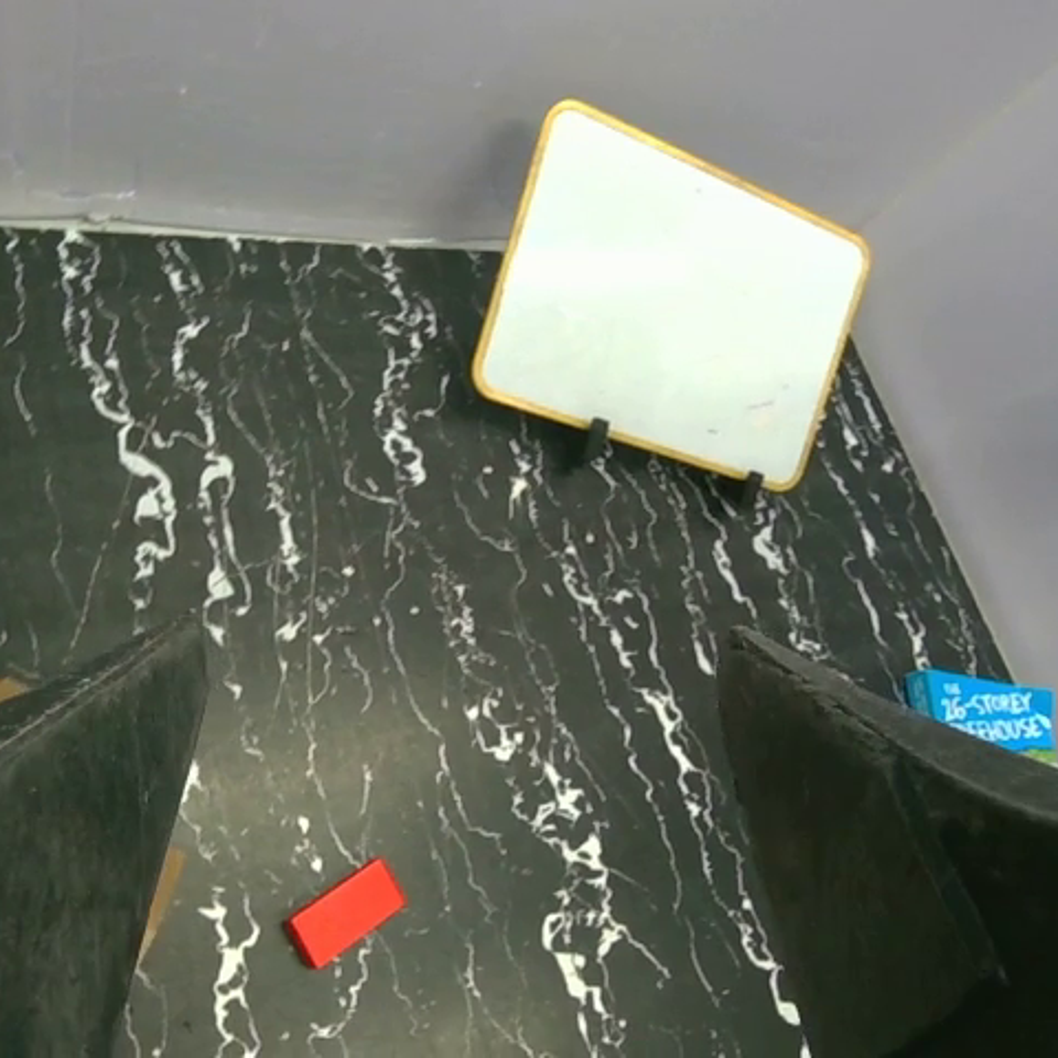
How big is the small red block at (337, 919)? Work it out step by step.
True span ~ 5.9 cm
Edges: (298, 947), (394, 880)
Span in pixels = sqrt((394 - 298)**2 + (947 - 880)**2) = 117 px
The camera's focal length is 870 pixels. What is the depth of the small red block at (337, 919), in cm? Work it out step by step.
Distance = focal length * true span / span in pixels = 870 * 5.9 / 117 = 43.9 cm
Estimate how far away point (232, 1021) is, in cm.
42.1
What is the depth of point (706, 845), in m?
0.57
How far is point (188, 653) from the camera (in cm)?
14.1
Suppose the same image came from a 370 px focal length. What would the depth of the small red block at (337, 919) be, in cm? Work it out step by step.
Distance = focal length * true span / span in pixels = 370 * 5.9 / 117 = 18.7 cm
